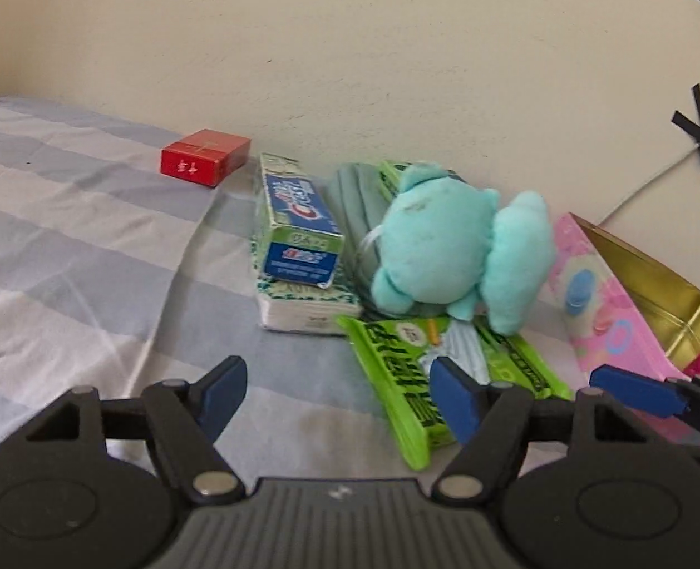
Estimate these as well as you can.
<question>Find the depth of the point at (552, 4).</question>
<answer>32.4 centimeters</answer>
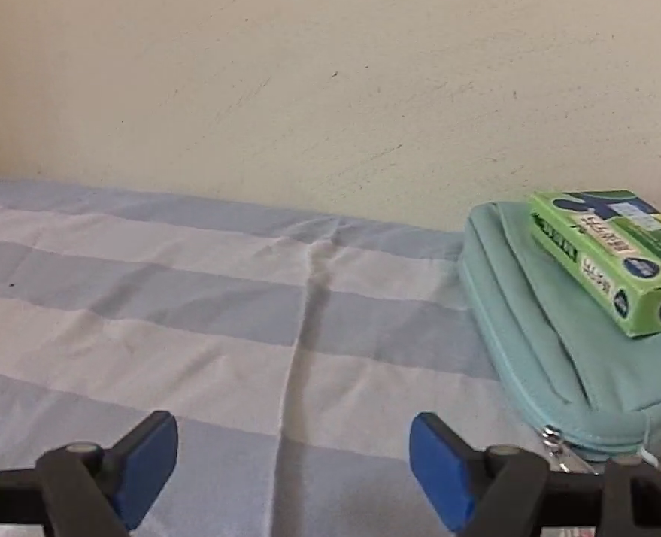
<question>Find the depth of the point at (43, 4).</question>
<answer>37.3 centimeters</answer>
